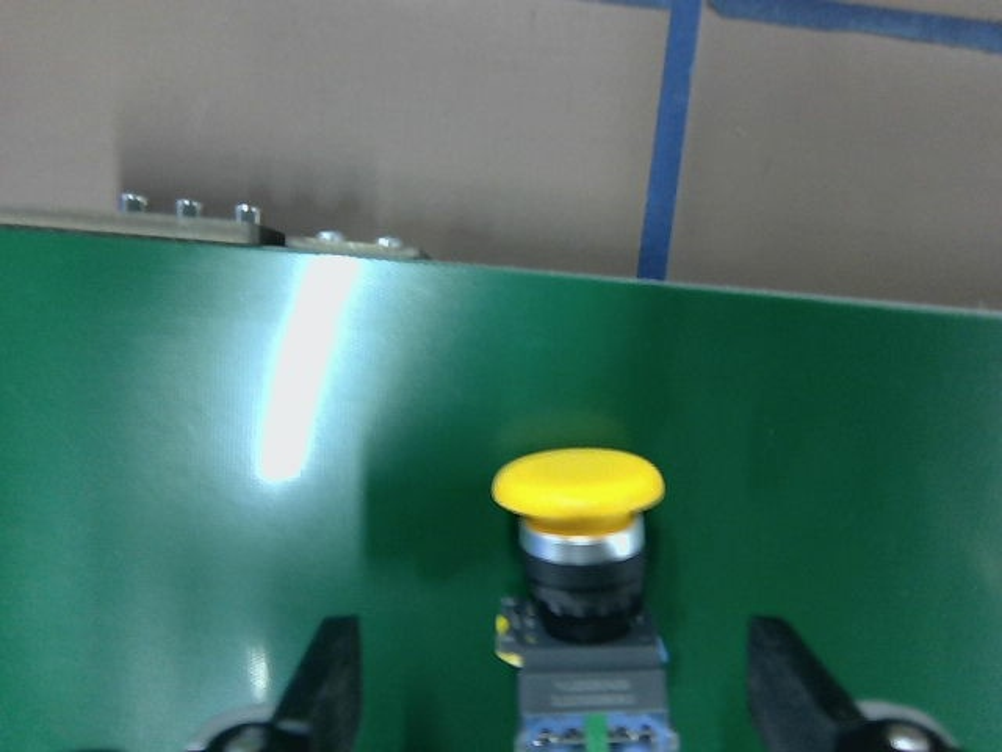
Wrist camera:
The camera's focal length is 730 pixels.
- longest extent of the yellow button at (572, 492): 4 centimetres.
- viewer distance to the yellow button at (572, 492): 17 centimetres.
